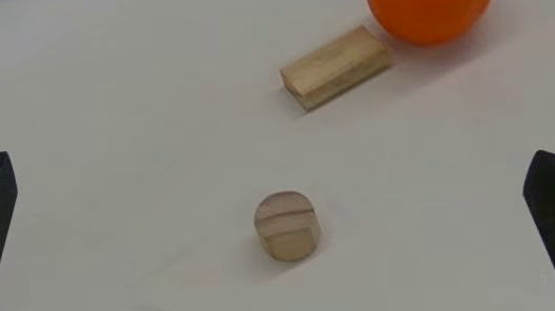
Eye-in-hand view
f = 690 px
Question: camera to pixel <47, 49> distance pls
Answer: Estimated at 0.518 metres.

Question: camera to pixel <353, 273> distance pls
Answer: Estimated at 0.346 metres.

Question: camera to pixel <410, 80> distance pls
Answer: Estimated at 0.420 metres.

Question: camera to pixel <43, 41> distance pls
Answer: Estimated at 0.524 metres.

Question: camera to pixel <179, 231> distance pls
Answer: Estimated at 0.384 metres.

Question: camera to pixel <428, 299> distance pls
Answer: Estimated at 0.329 metres.

